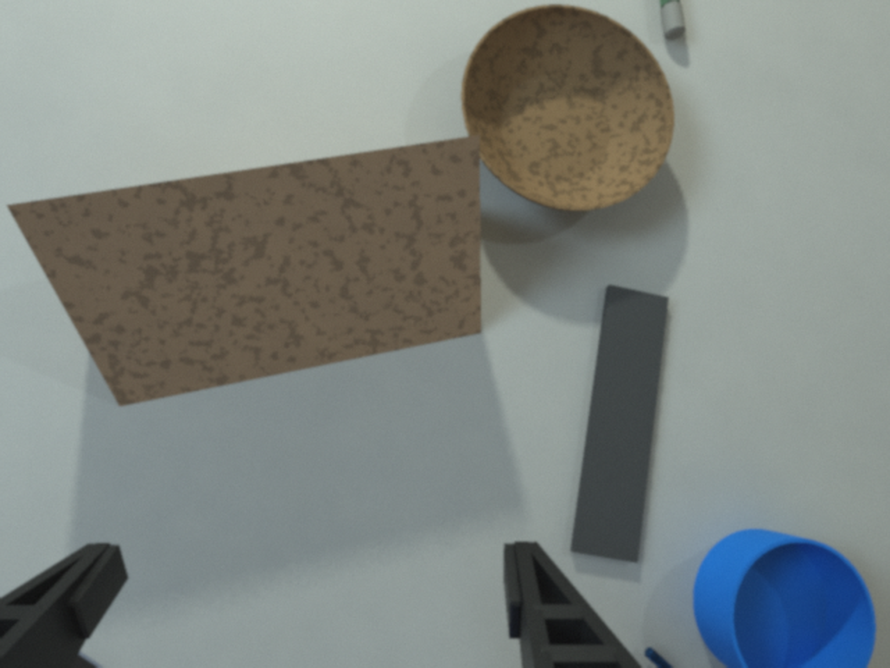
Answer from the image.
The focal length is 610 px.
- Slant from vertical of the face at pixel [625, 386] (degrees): 90
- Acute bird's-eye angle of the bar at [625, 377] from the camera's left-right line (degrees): 80
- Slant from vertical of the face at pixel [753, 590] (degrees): 90
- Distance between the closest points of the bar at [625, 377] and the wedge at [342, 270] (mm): 47
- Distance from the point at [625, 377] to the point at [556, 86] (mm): 124
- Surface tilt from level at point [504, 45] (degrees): 47
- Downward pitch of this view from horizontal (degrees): 78
